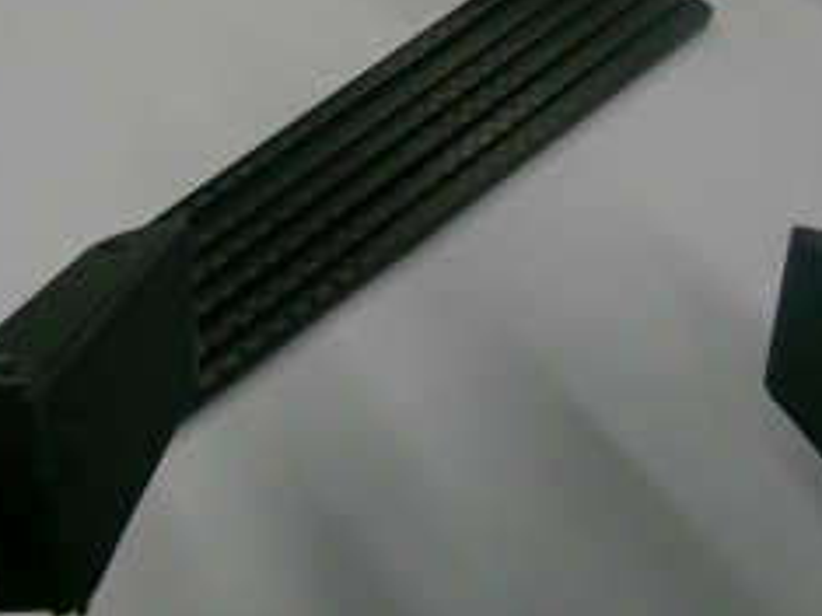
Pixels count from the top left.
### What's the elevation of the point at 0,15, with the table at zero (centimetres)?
0.0

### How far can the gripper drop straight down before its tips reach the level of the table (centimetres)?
2.8

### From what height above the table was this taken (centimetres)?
12.9

